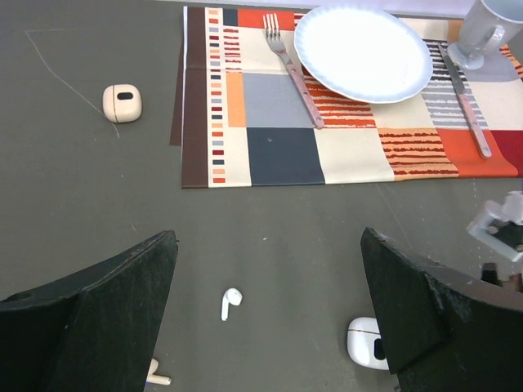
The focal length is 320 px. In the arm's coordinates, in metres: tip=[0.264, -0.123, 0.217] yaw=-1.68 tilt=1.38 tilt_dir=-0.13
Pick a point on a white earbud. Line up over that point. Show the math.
White earbud: pixel (233, 297)
Going straight down, the gripper lands at: (241, 310)
Offset right in the picture: about -0.009 m
Offset up in the picture: about 0.010 m
Picture right, in the arm's axes = (cos(yaw), sin(yaw)) = (cos(-1.68), sin(-1.68)) = (-0.109, -0.994)
Picture up, in the arm's axes = (-sin(yaw), cos(yaw)) = (0.994, -0.109)
Move = offset right * picture right + offset up * picture up = -0.009 * (-0.109, -0.994) + 0.010 * (0.994, -0.109) = (0.011, 0.008) m
New position = tip + move = (0.264, -0.123) + (0.011, 0.008) = (0.275, -0.115) m
Length of the move = sqrt(0.011^2 + 0.008^2) = 0.014 m
Lined up already (within 0.02 m)? 0.014 < 0.02, so yes
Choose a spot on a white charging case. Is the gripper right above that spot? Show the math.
White charging case: pixel (120, 98)
Going straight down, the gripper lands at: (241, 310)
Offset right in the picture: about -0.163 m
Offset up in the picture: about 0.240 m
Picture right, in the arm's axes = (cos(yaw), sin(yaw)) = (cos(-1.68), sin(-1.68)) = (-0.109, -0.994)
Picture up, in the arm's axes = (-sin(yaw), cos(yaw)) = (0.994, -0.109)
Move = offset right * picture right + offset up * picture up = -0.163 * (-0.109, -0.994) + 0.240 * (0.994, -0.109) = (0.256, 0.136) m
New position = tip + move = (0.264, -0.123) + (0.256, 0.136) = (0.520, 0.013) m
Length of the move = sqrt(0.256^2 + 0.136^2) = 0.290 m
Lined up (within 0.02 m)? 0.290 >= 0.02, so no
